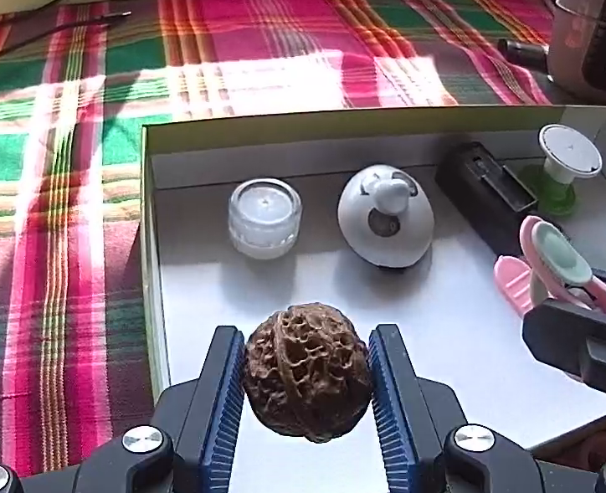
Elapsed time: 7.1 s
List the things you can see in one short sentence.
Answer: I can see a walnut, gripper jaws, a shallow box, a small clear round container, a white rounded object, a black object, a white and green object, a pink and pale green clip-like object, and a striped cloth.
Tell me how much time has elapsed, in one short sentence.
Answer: The elapsed time is 7.1 seconds.
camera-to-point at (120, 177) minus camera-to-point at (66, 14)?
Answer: -3.9 inches
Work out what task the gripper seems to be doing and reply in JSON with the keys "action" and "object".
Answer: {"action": "holding or picking up", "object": "walnut"}
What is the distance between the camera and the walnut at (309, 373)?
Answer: 4.1 inches
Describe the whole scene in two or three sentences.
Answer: A dark gripper holds a brown walnut between its two ridged jaws, above a shallow box with a white interior. Several small objects sit along the far and right sides of the box. The box rests on a brightly coloured striped and checked cloth, partly lit by sunlight.
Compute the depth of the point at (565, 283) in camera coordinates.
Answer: 5.0 inches
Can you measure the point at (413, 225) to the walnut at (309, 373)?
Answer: 4.1 inches
